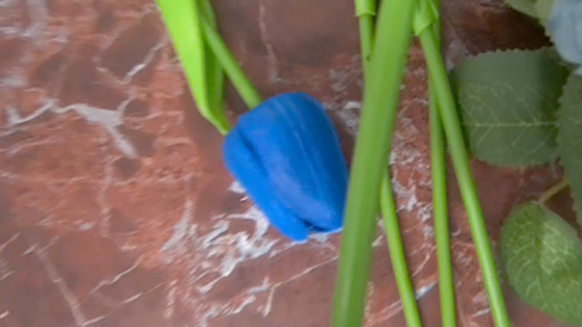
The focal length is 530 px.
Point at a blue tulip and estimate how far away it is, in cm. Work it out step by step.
Pixel: (284, 156)
Edge pixels: (254, 201), (337, 135)
Apparent size = √((337 - 254)² + (201 - 135)²) = 106 px
Actual size ≈ 3.2 cm
Depth = focal length · actual size / apparent size = 530 · 3.2 / 106 = 16.0 cm
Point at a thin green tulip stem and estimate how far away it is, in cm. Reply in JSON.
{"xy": [440, 91], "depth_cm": 17.1}
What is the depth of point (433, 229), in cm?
17.9
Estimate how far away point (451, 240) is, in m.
0.183
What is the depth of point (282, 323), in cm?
18.8
